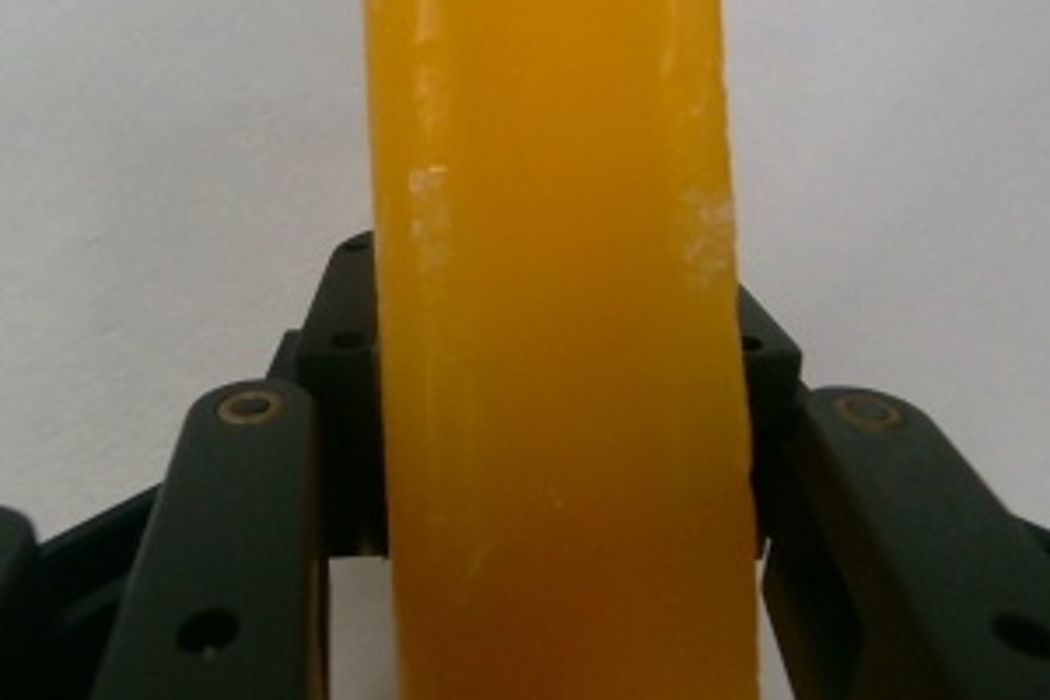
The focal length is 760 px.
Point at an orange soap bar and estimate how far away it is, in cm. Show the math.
Position in the image: (565, 425)
Edge pixels: (382, 321), (732, 303)
Apparent size = sqrt((732 - 382)^2 + (321 - 303)^2) = 350 px
True size ≈ 3.4 cm
Distance = focal length * true size / apparent size = 760 * 3.4 / 350 = 7.4 cm
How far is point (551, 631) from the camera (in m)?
0.07
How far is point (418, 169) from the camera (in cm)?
7.2
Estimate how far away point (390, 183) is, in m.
0.07
